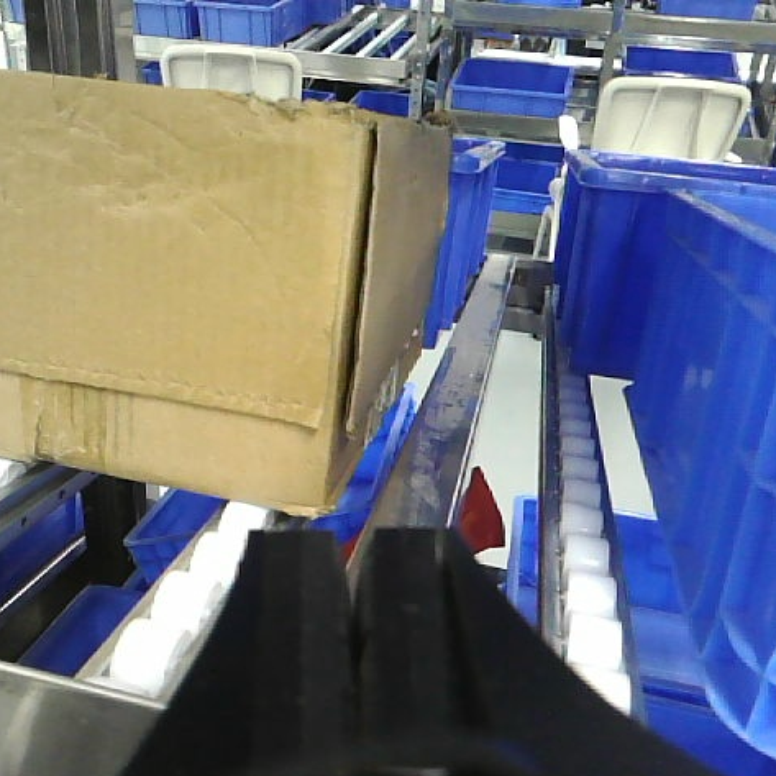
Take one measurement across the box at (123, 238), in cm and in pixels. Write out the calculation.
Actual size ≈ 19.4 cm
Edge pixels: (98, 470), (141, 85)
Size in the image = √((141 - 98)² + (470 - 85)²) = 387 px
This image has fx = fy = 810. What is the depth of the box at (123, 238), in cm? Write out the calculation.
Distance = focal length × actual size / size in the image = 810 × 19.4 / 387 = 40.6 cm
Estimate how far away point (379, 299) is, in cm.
40.8
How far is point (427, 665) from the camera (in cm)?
8.3
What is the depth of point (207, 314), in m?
0.378
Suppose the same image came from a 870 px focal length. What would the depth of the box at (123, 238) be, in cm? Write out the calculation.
Distance = focal length × actual size / size in the image = 870 × 19.4 / 387 = 43.6 cm
